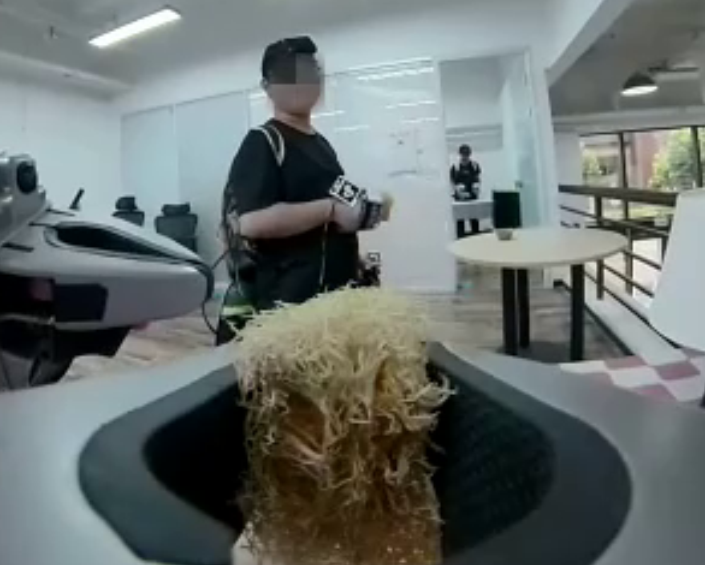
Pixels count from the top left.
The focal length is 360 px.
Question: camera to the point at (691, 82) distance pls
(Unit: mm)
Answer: Around 3704 mm.

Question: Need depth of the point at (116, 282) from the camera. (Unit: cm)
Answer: Around 16.0 cm.

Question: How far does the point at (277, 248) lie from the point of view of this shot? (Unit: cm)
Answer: Around 115.0 cm.

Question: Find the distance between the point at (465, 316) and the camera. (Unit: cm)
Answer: Around 308.2 cm.

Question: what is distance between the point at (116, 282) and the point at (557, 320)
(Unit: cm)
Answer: Around 303.3 cm.

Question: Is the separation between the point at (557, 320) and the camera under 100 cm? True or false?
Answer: False.

